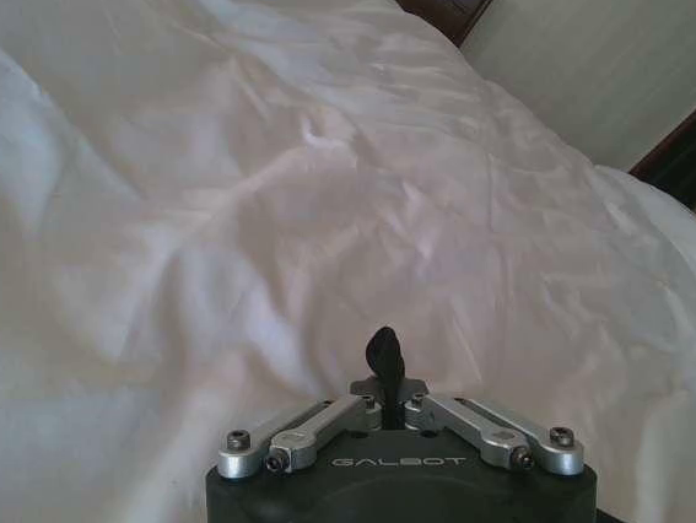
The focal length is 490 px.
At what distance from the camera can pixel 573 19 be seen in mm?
2993

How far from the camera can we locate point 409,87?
2.435 ft

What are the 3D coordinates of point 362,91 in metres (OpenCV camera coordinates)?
(0.018, -0.209, 0.603)

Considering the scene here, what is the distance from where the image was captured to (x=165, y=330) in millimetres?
195

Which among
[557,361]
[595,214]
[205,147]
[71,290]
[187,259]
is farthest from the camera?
[595,214]

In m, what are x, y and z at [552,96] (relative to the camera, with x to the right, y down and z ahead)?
(1.370, -1.103, 3.231)

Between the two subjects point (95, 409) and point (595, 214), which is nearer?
point (95, 409)

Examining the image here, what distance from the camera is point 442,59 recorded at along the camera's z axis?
3.413 feet

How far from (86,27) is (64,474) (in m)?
0.254

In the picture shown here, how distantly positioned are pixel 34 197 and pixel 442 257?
26.4 centimetres

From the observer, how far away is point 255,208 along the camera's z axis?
27.9 cm

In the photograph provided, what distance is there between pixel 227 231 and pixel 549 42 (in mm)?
3415

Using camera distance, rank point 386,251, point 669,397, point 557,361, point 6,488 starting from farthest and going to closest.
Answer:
point 669,397, point 557,361, point 386,251, point 6,488

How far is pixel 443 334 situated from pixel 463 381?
0.108ft

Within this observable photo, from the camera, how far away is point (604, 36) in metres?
3.012

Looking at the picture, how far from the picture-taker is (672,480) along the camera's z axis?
0.359 metres

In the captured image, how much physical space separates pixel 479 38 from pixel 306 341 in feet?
11.025

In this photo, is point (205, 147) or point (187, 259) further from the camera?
point (205, 147)

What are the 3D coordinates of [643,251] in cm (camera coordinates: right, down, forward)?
(52.8, -1.9, 85.0)

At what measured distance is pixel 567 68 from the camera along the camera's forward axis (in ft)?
10.281

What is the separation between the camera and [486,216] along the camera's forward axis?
19.84 inches

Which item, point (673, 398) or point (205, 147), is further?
point (673, 398)

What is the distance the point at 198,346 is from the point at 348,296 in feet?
0.331
